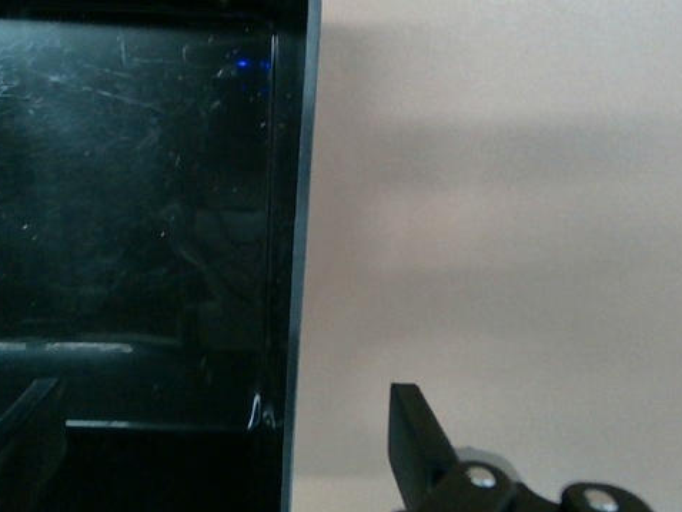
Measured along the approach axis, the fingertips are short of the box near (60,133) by 11.0 cm.
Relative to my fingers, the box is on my left.
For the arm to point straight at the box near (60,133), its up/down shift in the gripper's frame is 7.8 cm up.
